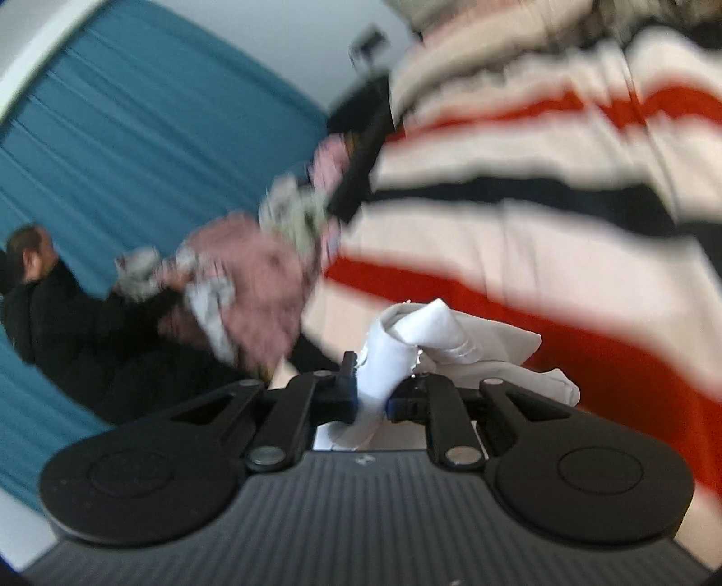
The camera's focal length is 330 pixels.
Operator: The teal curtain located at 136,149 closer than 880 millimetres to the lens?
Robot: no
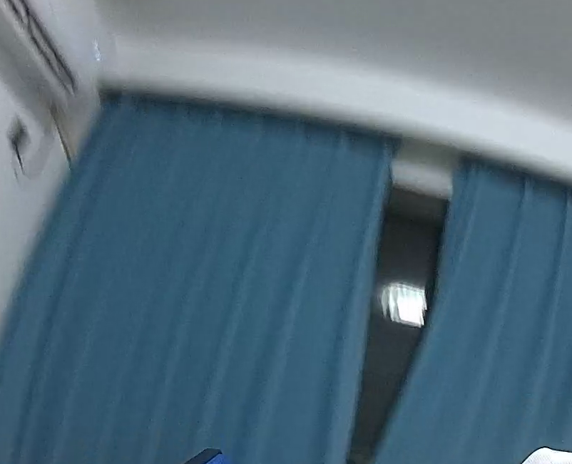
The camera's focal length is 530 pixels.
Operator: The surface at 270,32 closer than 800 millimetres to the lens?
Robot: no
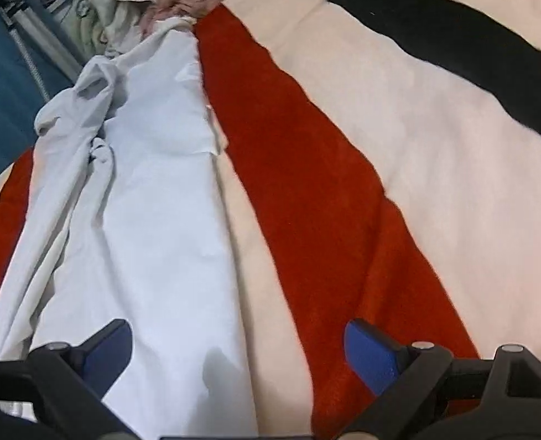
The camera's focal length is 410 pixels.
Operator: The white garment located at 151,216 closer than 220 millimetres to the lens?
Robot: no
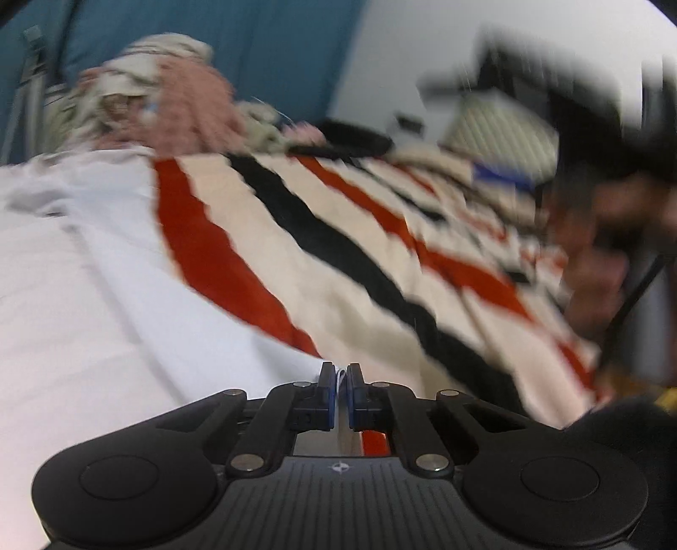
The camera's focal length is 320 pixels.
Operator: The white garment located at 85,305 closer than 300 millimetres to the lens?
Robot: yes
